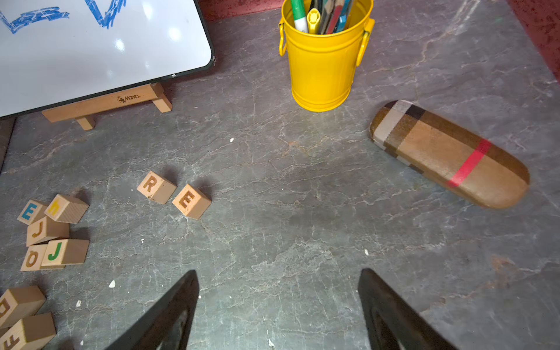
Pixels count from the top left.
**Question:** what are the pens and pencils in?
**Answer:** a yellow bucket with handles

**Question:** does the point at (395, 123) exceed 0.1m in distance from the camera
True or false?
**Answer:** true

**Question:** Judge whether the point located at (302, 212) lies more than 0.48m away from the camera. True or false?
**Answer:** false

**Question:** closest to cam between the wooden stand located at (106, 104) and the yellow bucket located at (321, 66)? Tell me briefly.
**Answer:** The nearer one is the yellow bucket.

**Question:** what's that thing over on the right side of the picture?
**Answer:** it's a brown case with rounded ends and dark, pale and red stripes.

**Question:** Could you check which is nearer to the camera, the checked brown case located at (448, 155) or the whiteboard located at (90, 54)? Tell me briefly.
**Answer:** The nearer one is the checked brown case.

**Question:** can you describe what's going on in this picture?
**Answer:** a grey veined surface has wooden letter blocks scattered on the left, a yellow bucket of pens and pencils near the top, and a brown case with stripes on the right. a whiteboard with blue writing sits on a wooden stand in the top left. two dark gripper fingers poke in from the bottom edge.

